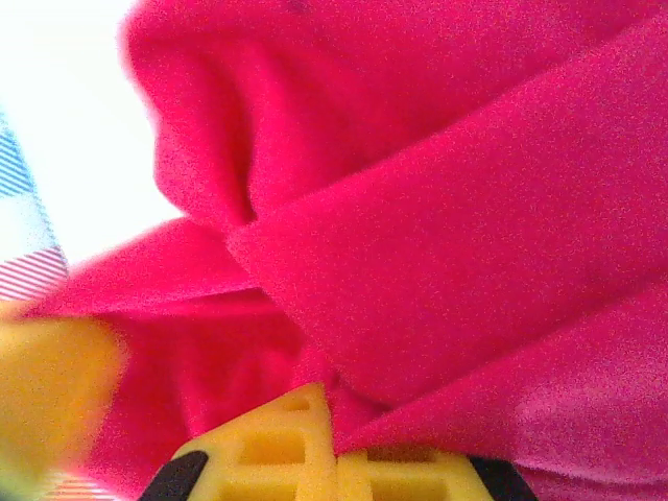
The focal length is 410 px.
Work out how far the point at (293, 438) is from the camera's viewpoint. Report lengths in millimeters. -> 70 millimeters
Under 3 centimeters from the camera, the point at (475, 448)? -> nope
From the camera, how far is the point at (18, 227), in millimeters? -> 593 millimeters
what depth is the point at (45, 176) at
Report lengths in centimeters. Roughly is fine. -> 51 centimeters
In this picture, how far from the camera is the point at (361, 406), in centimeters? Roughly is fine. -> 8 centimeters
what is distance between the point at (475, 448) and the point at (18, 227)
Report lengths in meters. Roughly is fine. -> 0.72 meters
